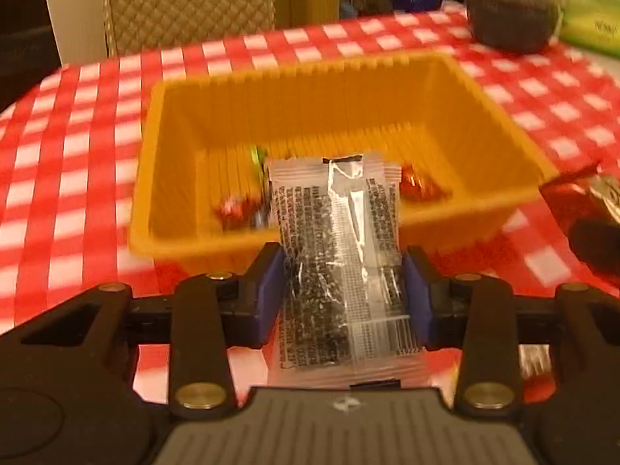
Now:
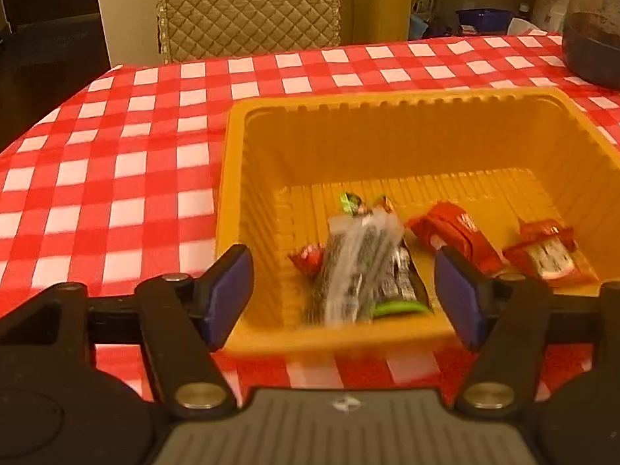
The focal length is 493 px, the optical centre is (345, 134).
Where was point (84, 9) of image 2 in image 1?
[36, 22]
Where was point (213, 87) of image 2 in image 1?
[147, 76]
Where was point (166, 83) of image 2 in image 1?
[107, 75]
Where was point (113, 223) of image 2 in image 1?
[62, 193]
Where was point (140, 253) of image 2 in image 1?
[83, 215]
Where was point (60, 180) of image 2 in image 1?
[18, 163]
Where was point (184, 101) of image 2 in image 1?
[122, 89]
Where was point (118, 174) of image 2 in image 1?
[66, 152]
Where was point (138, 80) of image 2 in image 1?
[83, 75]
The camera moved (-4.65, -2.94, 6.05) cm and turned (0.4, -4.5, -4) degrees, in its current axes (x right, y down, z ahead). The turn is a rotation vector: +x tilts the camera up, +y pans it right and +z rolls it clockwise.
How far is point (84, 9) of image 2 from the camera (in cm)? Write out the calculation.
Same point in image 1: (36, 22)
Lens distortion: too large to triangulate
Depth ≈ 263.7 cm
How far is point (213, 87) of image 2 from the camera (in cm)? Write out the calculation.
Same point in image 1: (147, 76)
Lens distortion: too large to triangulate
Depth ≈ 50.9 cm
